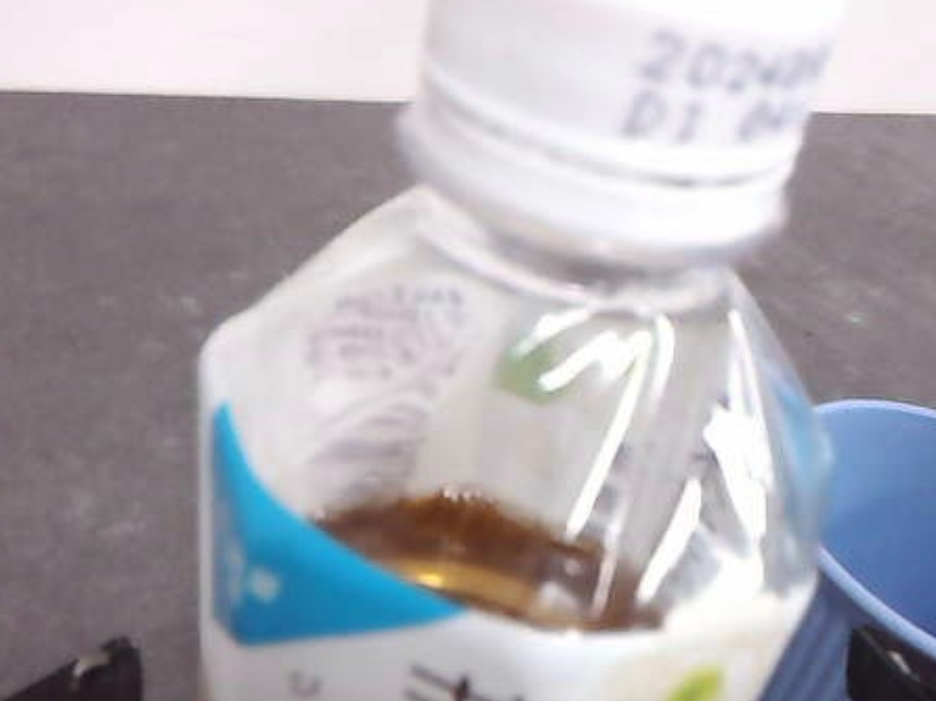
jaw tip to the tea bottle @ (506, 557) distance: 1.5 in
